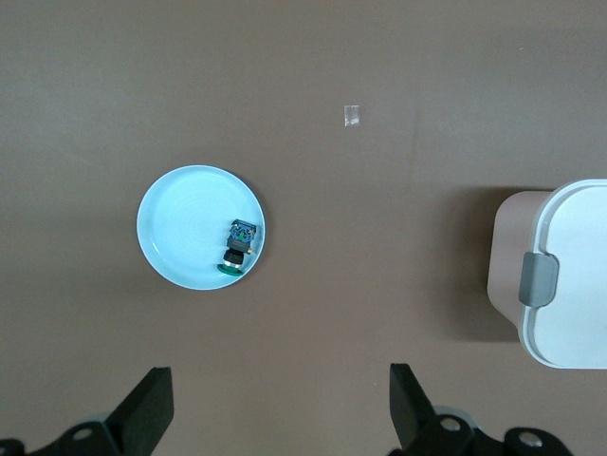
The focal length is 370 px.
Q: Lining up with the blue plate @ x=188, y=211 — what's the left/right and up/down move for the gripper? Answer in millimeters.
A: 166 left, 59 up
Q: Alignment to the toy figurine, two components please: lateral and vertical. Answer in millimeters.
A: 81 left, 30 up
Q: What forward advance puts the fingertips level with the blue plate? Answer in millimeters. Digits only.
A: 388
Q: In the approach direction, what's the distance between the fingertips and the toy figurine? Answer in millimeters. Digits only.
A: 369
